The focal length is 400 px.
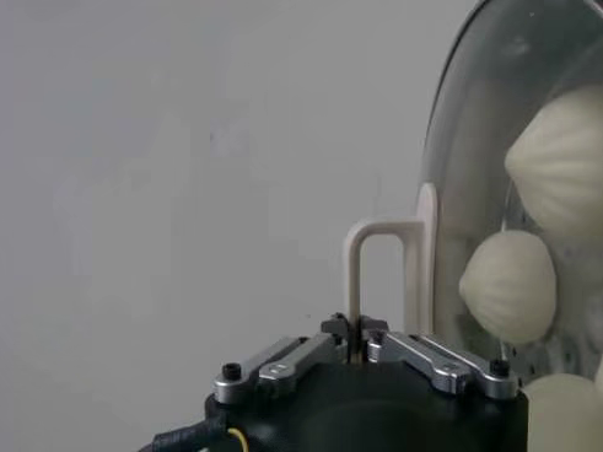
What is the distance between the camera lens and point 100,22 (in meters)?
0.52

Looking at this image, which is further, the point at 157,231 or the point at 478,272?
the point at 157,231

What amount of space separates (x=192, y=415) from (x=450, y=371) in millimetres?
470

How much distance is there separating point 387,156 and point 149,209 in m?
0.31

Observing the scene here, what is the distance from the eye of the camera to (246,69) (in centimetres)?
51.6

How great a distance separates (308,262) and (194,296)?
6.03 inches

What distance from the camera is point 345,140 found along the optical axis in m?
0.52

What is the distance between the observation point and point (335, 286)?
1.712ft

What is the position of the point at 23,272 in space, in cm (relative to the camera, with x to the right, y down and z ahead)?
(-35.3, 5.9, 53.8)

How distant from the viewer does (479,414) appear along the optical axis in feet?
0.45

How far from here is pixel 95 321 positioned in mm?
537

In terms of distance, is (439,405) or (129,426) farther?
(129,426)

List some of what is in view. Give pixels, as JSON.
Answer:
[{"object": "cover", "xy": [451, 246]}]

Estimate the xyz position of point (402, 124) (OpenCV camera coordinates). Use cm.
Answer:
(12.9, -12.9, 50.8)

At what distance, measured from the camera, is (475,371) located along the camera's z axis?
0.16 m

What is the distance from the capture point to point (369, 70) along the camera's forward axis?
508 millimetres

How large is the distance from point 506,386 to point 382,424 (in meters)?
0.06

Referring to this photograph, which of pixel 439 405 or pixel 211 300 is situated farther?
pixel 211 300
